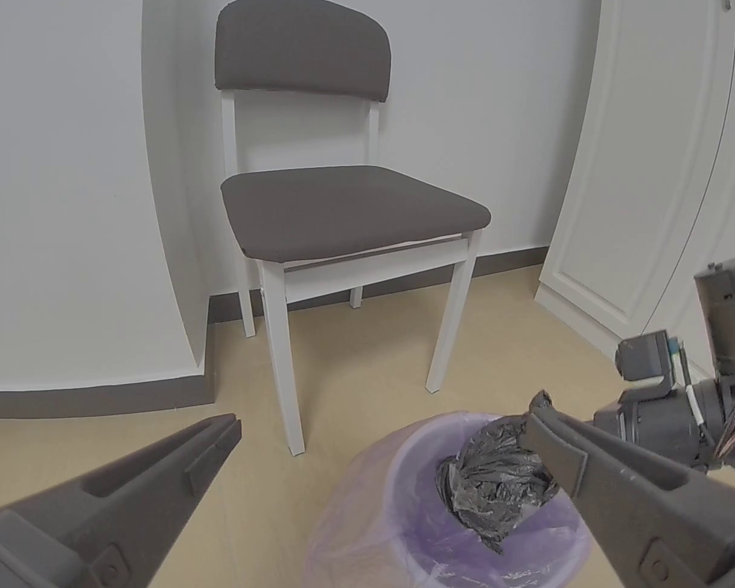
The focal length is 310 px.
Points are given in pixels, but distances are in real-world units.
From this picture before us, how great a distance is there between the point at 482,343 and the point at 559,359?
235 mm

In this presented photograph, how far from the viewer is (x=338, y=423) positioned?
0.62m

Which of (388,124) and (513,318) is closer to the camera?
(388,124)

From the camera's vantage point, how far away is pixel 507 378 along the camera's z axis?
2.453ft

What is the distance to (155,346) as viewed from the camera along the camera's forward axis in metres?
0.51

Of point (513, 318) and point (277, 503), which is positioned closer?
point (277, 503)

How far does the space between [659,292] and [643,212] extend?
21.3cm

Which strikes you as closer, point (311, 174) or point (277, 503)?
point (277, 503)

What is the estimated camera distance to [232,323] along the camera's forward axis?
846 millimetres

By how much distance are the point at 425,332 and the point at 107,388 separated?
0.79 m

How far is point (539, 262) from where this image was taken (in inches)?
51.83

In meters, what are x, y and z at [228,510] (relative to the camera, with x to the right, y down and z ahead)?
(-0.233, 0.367, 0.447)

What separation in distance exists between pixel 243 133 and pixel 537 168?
3.292ft

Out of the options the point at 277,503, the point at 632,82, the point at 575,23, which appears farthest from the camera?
the point at 575,23

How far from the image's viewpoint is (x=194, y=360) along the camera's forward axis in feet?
1.84

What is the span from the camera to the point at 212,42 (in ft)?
1.58

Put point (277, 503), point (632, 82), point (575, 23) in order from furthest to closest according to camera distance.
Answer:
point (575, 23)
point (632, 82)
point (277, 503)

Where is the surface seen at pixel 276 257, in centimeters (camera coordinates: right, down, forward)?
(-9.3, -3.7, 31.3)

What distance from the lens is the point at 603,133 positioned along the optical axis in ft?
2.20

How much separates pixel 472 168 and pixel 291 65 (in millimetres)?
628

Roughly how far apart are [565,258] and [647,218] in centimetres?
30.2

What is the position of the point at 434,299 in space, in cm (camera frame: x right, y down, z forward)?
(22.3, 1.9, 103.3)

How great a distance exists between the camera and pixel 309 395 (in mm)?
675
